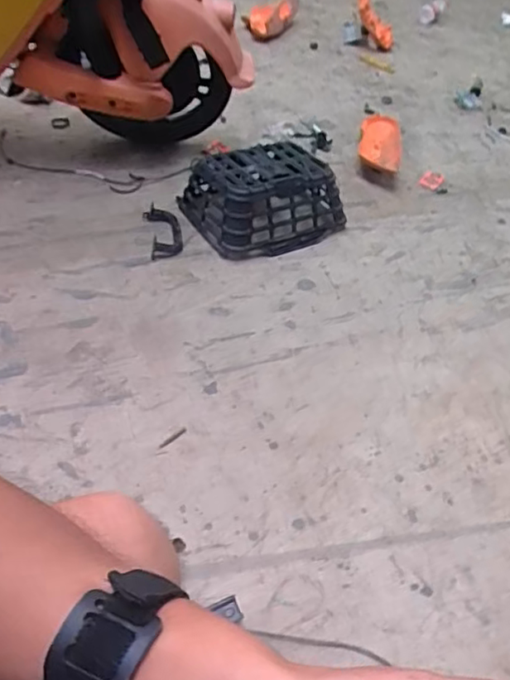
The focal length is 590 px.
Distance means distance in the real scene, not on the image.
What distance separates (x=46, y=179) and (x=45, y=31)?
0.285m

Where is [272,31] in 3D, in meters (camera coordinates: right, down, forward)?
(0.060, -0.983, 1.951)

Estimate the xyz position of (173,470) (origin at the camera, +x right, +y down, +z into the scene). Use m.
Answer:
(-0.120, 0.194, 0.875)

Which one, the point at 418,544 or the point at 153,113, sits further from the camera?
the point at 153,113

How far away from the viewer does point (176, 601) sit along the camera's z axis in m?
0.250

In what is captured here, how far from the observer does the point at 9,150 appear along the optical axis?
134.5cm

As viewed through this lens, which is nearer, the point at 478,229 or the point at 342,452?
the point at 342,452

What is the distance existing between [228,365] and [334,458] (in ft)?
0.805

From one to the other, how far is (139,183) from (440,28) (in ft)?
4.776

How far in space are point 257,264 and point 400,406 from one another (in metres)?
0.414

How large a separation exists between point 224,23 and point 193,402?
2.457 ft

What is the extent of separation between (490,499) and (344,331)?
0.395m

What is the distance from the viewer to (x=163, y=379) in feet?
3.226

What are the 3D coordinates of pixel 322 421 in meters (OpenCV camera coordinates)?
(0.110, 0.134, 0.954)

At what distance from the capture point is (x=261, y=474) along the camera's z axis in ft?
2.882

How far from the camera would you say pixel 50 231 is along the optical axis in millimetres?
1179

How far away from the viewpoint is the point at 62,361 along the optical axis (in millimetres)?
990

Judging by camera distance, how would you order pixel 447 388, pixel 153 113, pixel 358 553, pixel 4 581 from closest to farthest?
1. pixel 4 581
2. pixel 358 553
3. pixel 447 388
4. pixel 153 113

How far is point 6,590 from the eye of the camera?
246mm

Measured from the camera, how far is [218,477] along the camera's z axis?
0.871 m

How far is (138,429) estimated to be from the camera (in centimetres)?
91.9

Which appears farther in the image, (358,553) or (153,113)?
(153,113)

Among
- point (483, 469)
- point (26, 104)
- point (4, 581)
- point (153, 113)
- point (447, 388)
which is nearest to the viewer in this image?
point (4, 581)
